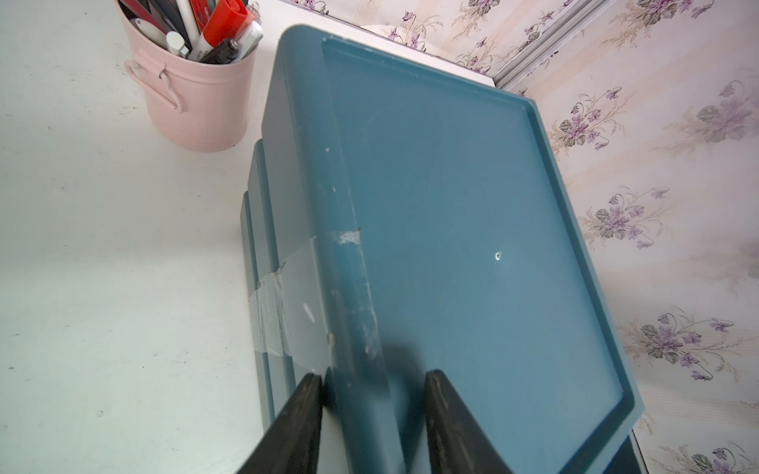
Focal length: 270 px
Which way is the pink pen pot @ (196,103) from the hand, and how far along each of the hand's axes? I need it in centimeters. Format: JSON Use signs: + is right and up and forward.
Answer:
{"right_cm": -15, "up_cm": 8, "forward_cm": 18}
